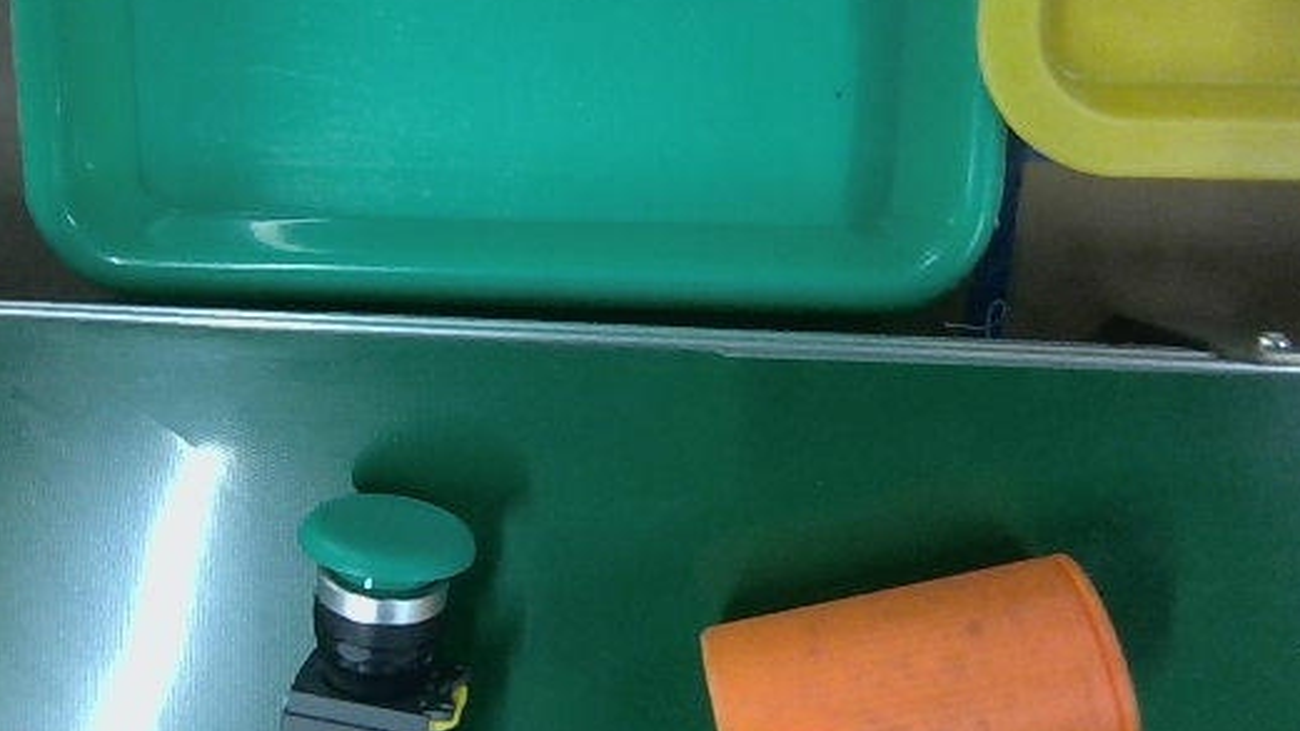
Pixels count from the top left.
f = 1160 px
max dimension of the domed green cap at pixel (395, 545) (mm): 38
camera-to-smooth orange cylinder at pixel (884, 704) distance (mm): 231
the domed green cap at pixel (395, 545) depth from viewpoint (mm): 253
